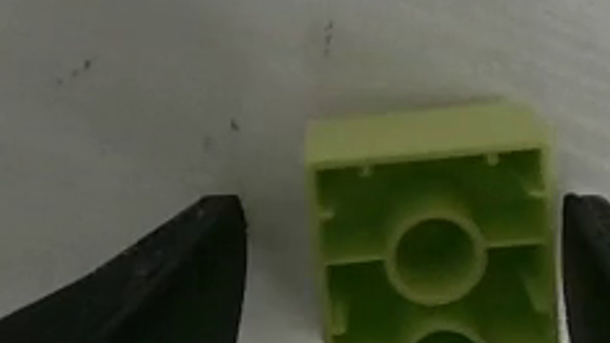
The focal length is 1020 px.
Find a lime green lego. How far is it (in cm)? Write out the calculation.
Location: (432, 201)
Endpoints: (325, 303), (554, 280)
Size in pixels = √((554 − 325)² + (303 − 280)²) = 230 px
True size ≈ 3.1 cm
Depth = focal length × true size / size in pixels = 1020 × 3.1 / 230 = 13.7 cm
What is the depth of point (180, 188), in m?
0.149
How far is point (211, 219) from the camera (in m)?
0.132
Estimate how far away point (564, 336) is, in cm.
14.8
